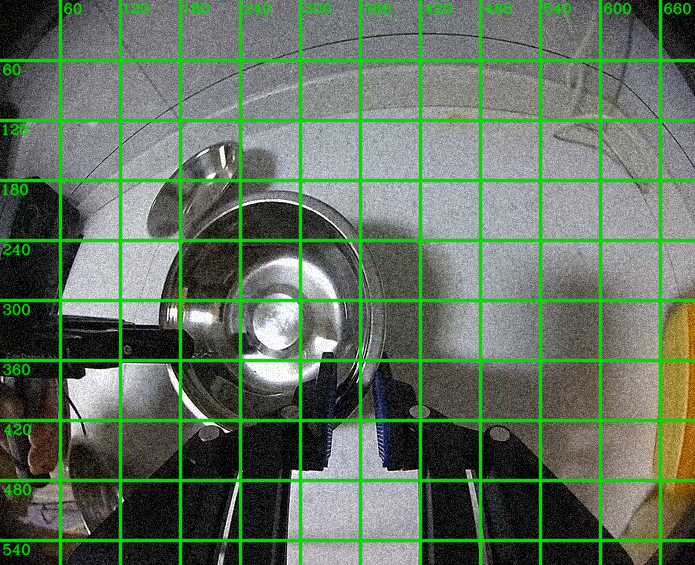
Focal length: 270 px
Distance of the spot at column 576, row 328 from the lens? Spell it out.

twelve centimetres

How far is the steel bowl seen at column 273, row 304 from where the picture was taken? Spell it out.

fifteen centimetres

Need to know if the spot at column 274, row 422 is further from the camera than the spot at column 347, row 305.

nope

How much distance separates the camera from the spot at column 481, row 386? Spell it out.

thirteen centimetres

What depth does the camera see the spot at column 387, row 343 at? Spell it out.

fifteen centimetres

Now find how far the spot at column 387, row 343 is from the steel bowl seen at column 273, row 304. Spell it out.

seven centimetres

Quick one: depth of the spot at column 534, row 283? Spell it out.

fourteen centimetres

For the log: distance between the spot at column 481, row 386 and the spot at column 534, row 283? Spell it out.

seven centimetres

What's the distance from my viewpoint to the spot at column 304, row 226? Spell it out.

thirteen centimetres

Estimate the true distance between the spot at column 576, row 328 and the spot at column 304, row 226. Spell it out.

seventeen centimetres

